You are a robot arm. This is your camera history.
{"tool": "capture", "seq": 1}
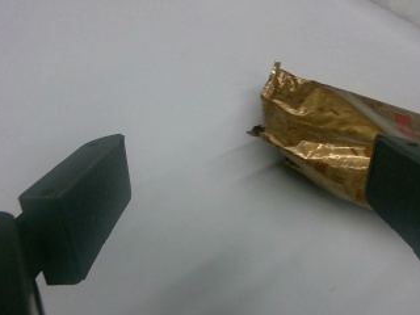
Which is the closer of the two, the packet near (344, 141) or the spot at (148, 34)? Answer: The packet near (344, 141).
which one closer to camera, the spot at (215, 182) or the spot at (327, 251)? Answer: The spot at (327, 251).
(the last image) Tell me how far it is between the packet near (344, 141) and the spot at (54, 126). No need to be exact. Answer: 177 millimetres.
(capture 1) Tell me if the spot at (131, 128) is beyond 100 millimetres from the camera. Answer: Yep.
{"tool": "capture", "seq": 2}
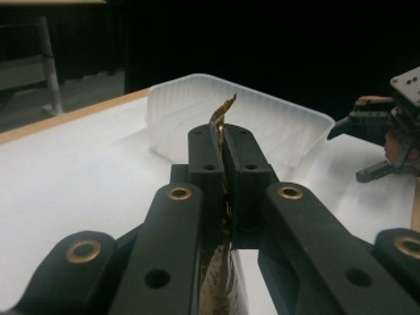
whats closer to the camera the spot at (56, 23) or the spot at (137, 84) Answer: The spot at (137, 84).
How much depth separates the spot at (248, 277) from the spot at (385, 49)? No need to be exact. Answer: 713 millimetres.
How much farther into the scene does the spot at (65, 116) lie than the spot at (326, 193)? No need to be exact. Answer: 124 millimetres.
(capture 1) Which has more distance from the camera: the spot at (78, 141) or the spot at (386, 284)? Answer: The spot at (78, 141).
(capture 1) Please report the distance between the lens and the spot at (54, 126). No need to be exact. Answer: 186 millimetres.
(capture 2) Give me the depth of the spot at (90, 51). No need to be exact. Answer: 2447 millimetres.
